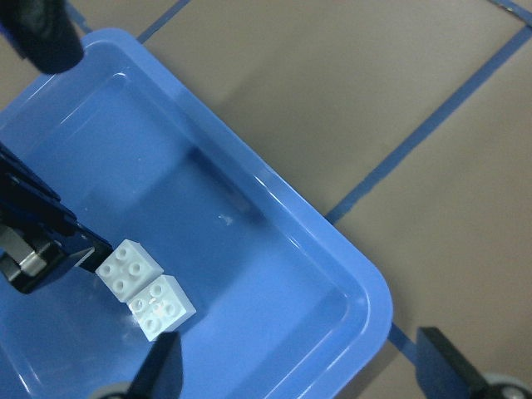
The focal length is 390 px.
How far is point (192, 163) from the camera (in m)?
0.31
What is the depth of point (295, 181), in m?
0.29
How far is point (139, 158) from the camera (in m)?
0.32
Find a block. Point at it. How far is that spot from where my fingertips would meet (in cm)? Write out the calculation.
Where the fingertips would meet: pixel (296, 338), depth: about 16.0 cm
Block: pixel (161, 307), depth: about 26.1 cm
Forward = object depth - fingertip depth = 26.1 - 16.0 = 10.1 cm
Right of the fingertips: about -8.3 cm
Down from the fingertips: about 1.5 cm
Distance = sqrt(forward^2 + right^2 + down^2) = sqrt(10.1^2 + (-8.3)^2 + 1.5^2) = 13.2 cm
